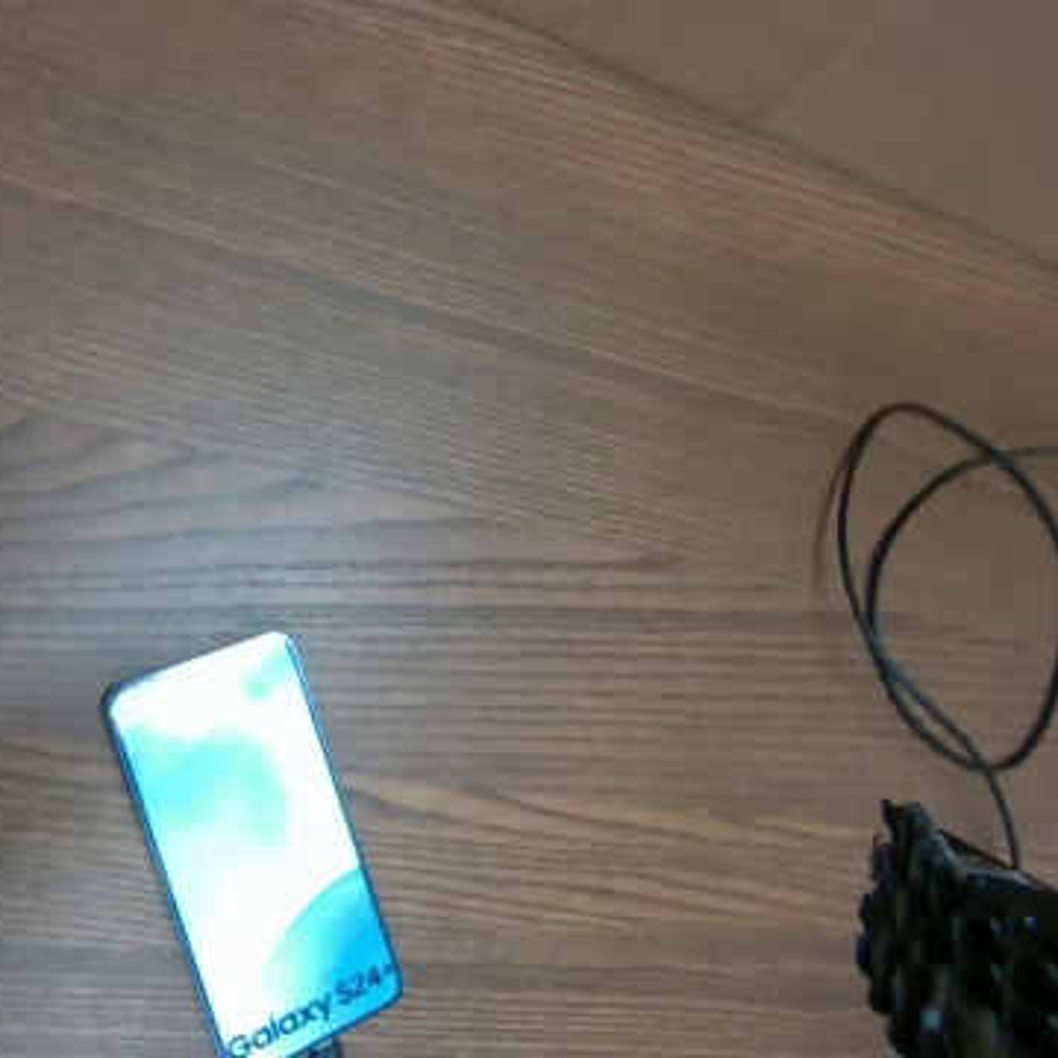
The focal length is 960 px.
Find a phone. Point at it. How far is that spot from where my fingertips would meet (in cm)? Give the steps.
Where the fingertips would meet: pixel (419, 868), depth ≈ 9.5 cm
Phone: pixel (213, 721), depth ≈ 37.0 cm
Ahead = object depth − fingertip depth = 37.0 − 9.5 = 27.5 cm
Right of the fingertips ≈ -8.3 cm
Down from the fingertips ≈ 4.0 cm
Straight-line distance = √(ahead² + right² + down²) = √(27.5² + (-8.3)² + 4.0²) = 29.0 cm
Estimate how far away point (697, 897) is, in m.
0.459
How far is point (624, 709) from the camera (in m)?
0.456
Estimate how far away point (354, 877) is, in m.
0.385
